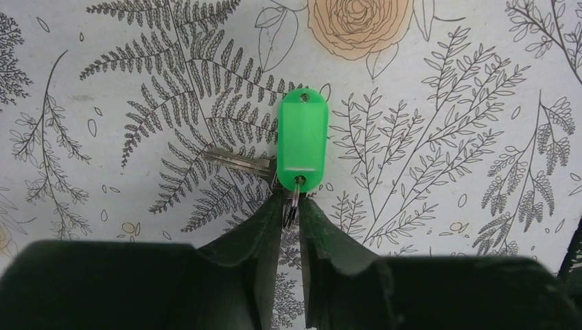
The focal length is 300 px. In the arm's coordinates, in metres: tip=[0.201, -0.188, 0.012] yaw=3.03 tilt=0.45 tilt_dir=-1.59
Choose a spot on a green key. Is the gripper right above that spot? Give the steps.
Green key: pixel (304, 111)
Where the gripper would land: (288, 203)
Error right in the picture: about 0.007 m
Error up in the picture: about 0.050 m
Picture right, in the arm's axes = (cos(yaw), sin(yaw)) = (cos(3.03), sin(3.03)) = (-0.994, 0.111)
Picture up, in the arm's axes = (-sin(yaw), cos(yaw)) = (-0.111, -0.994)
Move = error right * picture right + error up * picture up = 0.007 * (-0.994, 0.111) + 0.050 * (-0.111, -0.994) = (-0.013, -0.049) m
New position = tip + move = (0.201, -0.188) + (-0.013, -0.049) = (0.188, -0.237) m
Distance to move = sqrt((-0.013)^2 + (-0.049)^2) = 0.051 m
Lined up (within 0.02 m)? 0.051 >= 0.02, so no
